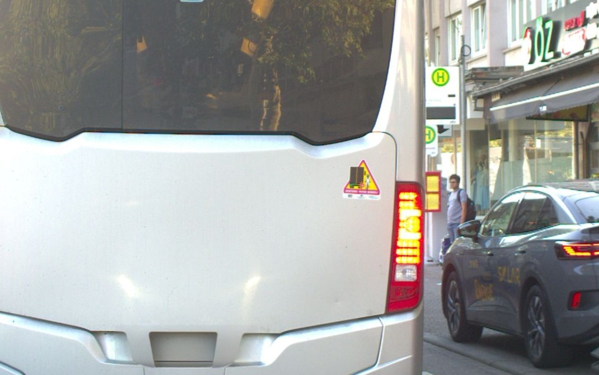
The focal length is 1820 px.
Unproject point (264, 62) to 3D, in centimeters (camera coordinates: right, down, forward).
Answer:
(-18, -63, 924)

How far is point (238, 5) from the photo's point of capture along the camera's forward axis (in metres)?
9.22

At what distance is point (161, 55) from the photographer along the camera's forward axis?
30.2 feet

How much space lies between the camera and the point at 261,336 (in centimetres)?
921

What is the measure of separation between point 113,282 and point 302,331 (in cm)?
99

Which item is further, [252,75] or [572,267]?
[572,267]

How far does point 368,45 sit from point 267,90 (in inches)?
22.0

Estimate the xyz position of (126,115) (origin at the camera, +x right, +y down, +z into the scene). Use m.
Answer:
(-0.87, -0.36, 9.15)

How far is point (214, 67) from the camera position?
919 cm

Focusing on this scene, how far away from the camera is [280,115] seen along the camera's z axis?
9.23m

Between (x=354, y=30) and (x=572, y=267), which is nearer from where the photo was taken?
(x=354, y=30)

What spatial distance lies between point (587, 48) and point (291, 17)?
2256 centimetres

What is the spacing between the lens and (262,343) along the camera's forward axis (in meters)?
9.21

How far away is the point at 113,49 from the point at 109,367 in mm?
1602

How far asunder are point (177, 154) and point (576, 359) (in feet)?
23.5

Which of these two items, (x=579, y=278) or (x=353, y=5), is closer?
(x=353, y=5)

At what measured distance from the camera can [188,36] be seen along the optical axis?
30.2 ft

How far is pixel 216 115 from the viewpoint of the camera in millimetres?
9217

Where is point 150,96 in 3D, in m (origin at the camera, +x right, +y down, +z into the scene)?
(-0.75, -0.46, 9.19)

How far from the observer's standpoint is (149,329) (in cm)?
919

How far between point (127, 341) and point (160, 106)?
1.19 meters
